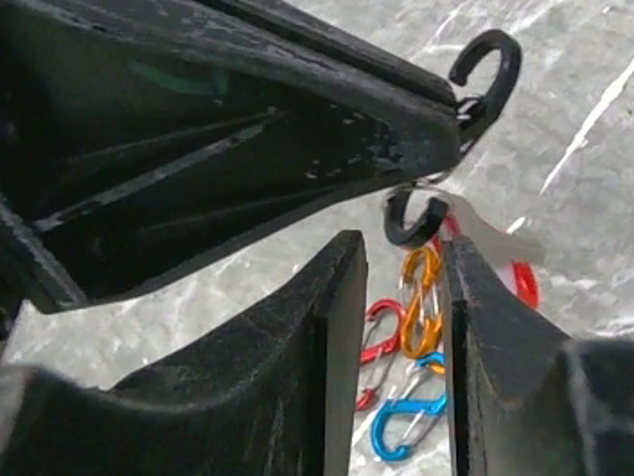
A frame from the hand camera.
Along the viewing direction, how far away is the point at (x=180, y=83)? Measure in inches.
Maybe 5.0 in.
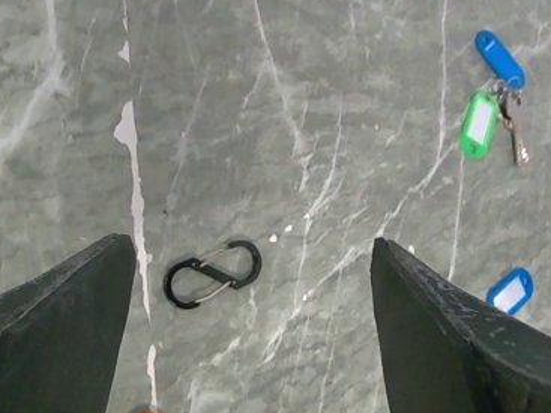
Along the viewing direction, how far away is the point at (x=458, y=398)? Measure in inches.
Maybe 3.1 in.
